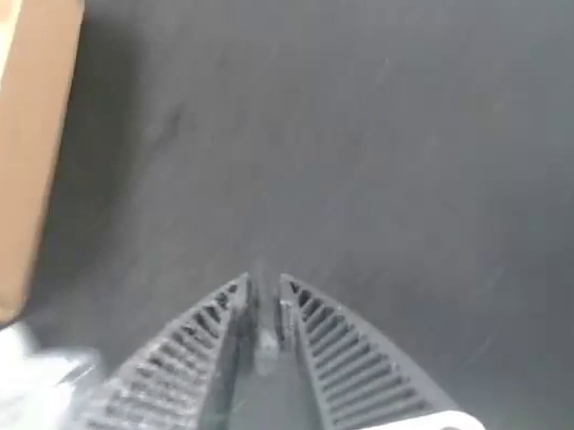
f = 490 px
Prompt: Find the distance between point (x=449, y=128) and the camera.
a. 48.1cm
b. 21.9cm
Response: b

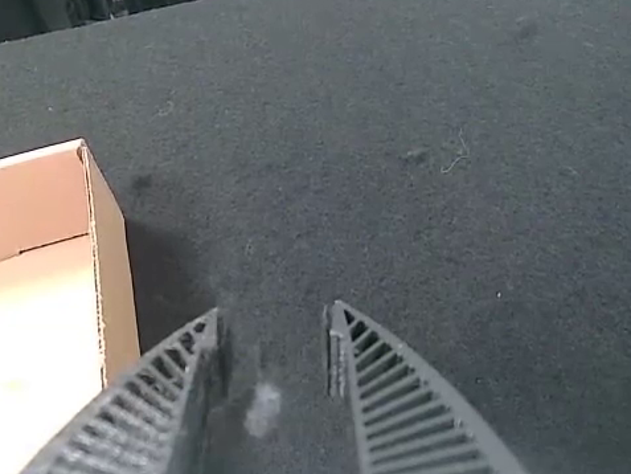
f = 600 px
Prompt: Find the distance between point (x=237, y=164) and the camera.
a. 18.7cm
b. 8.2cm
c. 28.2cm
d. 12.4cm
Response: c

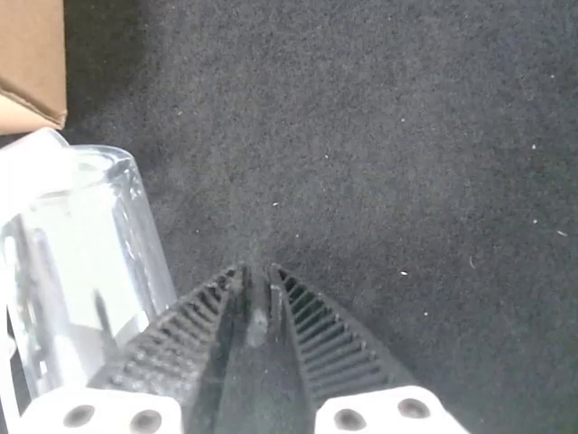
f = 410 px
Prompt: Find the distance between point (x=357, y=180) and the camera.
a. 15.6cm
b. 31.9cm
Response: a

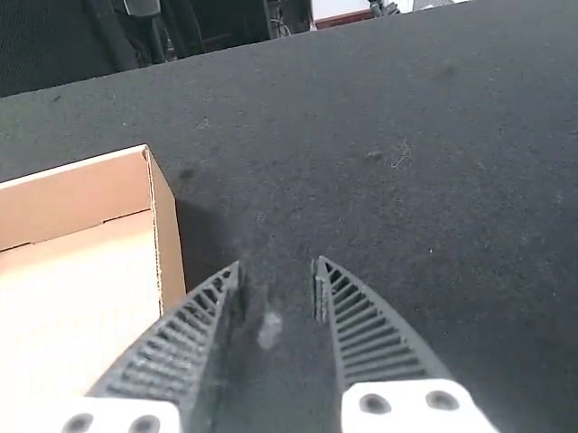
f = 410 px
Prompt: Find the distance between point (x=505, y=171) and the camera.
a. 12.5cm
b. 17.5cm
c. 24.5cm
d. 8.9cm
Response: c

